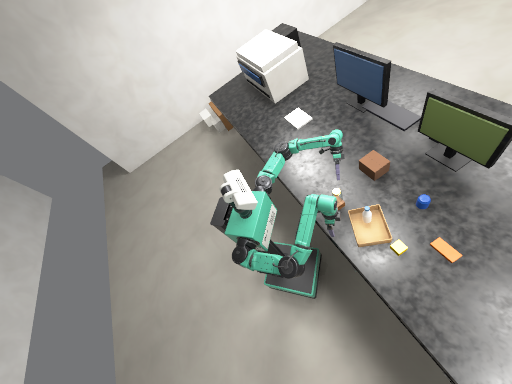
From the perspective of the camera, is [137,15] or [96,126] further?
[96,126]

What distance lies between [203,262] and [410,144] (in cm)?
229.1

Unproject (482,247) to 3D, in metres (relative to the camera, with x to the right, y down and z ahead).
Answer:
(1.115, 0.273, 1.132)

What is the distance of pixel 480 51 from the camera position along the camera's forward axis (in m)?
2.714

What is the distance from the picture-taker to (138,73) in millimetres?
3298

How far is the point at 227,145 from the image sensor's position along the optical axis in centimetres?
357.7

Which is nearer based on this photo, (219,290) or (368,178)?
(368,178)

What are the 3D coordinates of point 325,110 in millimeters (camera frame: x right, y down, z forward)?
(607, -712, 2009)

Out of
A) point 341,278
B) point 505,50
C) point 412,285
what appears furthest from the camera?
point 505,50

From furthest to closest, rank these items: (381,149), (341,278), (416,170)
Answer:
(341,278)
(381,149)
(416,170)

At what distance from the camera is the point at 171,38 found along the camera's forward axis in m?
3.213

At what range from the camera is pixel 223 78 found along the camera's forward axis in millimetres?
3896

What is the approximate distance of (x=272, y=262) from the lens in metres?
0.969

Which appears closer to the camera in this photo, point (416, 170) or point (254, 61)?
point (416, 170)

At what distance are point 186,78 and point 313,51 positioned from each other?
2064 millimetres

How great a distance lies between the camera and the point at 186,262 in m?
2.750

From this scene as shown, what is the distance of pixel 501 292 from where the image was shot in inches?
40.44

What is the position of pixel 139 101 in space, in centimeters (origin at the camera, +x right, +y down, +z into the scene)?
(-179.2, -139.2, 353.5)

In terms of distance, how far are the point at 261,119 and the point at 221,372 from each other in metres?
2.345

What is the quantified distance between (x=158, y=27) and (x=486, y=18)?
424.7 centimetres

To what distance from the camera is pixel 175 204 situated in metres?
3.337

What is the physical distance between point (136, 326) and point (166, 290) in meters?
0.478

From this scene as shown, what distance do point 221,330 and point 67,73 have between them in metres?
3.609
